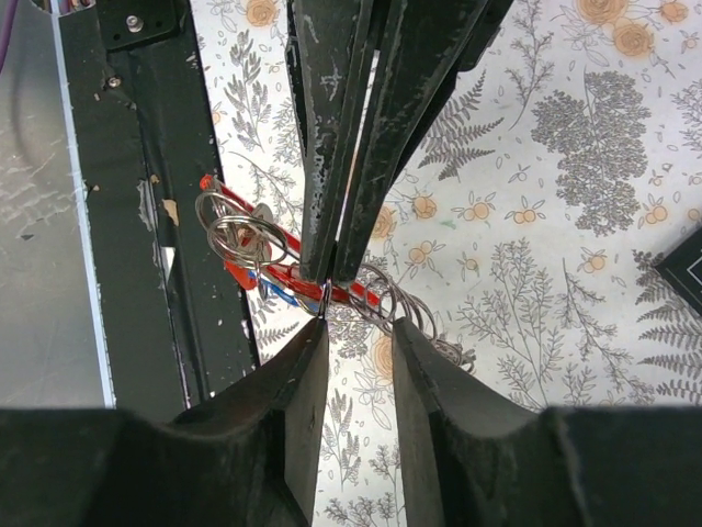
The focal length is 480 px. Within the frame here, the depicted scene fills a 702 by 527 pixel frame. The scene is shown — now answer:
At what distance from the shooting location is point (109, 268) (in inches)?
15.74

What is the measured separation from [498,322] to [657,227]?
0.455 ft

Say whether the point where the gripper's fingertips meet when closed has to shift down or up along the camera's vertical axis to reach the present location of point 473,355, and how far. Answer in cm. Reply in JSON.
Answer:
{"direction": "down", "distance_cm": 4.9}

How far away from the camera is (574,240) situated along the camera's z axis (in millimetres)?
356

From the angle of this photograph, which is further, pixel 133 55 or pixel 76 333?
pixel 133 55

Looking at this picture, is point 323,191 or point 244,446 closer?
point 244,446

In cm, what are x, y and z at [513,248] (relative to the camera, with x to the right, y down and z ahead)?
(12.5, -1.1, 36.1)

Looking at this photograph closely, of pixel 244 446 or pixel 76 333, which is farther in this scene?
pixel 76 333

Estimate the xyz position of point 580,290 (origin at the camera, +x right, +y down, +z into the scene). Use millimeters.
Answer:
(172, 20, 350)

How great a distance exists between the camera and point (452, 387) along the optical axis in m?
0.088

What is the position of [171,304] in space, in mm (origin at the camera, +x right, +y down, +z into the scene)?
(-146, 34, 389)

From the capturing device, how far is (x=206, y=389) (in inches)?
14.84

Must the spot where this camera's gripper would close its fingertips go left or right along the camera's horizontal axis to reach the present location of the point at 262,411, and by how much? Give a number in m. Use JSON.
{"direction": "left", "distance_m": 0.017}

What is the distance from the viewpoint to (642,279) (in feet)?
1.132

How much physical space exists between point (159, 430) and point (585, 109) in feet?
1.339

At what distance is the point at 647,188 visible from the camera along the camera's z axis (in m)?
0.353

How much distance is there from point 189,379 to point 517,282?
267 mm

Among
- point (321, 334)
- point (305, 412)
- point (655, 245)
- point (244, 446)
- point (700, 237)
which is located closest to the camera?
point (244, 446)

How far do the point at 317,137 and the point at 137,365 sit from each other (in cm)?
34.0

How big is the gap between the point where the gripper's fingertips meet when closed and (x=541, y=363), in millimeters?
247

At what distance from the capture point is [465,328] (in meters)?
0.358

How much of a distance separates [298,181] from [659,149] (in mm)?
282

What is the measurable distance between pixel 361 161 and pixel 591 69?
0.346 meters

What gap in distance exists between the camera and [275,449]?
0.066 metres

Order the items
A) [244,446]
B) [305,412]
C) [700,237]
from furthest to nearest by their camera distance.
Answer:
[700,237] > [305,412] > [244,446]

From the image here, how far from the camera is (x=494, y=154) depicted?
373 mm

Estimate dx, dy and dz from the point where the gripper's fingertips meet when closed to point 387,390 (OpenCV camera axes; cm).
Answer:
(2.5, 7.6, 21.0)
